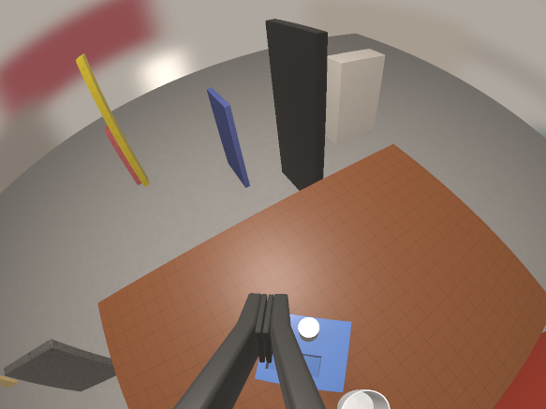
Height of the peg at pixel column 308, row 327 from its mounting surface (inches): 2.1 inches
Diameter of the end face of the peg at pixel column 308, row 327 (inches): 1.5 inches
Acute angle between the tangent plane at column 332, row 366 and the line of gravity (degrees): 90 degrees
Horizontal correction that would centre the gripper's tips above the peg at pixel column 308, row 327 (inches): 2.6 inches
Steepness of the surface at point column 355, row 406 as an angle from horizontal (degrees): 0 degrees
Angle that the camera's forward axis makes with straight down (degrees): 39 degrees
